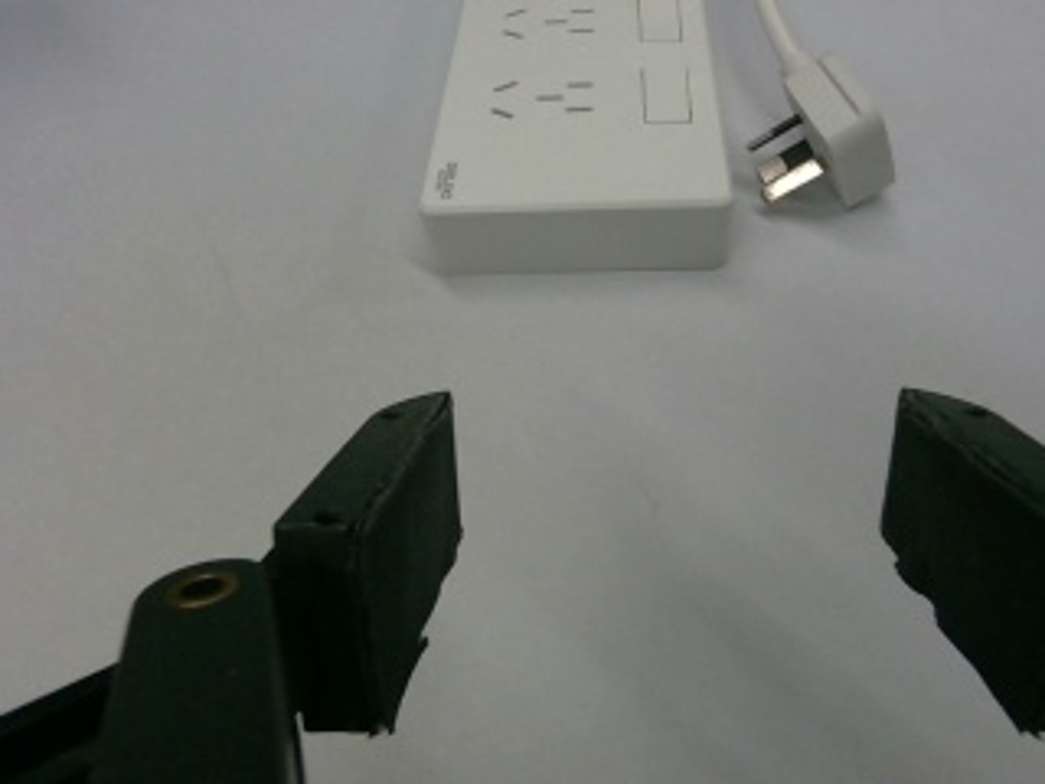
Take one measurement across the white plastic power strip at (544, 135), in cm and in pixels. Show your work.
Physical size ≈ 8.4 cm
Opposite edges: (435, 135), (723, 135)
Size in pixels = 723 - 435 = 288 px
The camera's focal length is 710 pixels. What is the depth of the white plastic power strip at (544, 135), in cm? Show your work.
Distance from the camera = focal length · physical size / size in pixels = 710 · 8.4 / 288 = 20.7 cm
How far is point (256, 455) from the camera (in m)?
0.18
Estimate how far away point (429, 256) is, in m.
0.22
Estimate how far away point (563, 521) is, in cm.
16.6
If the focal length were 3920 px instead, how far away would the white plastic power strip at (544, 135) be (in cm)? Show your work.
Distance from the camera = focal length · physical size / size in pixels = 3920 · 8.4 / 288 = 114.3 cm
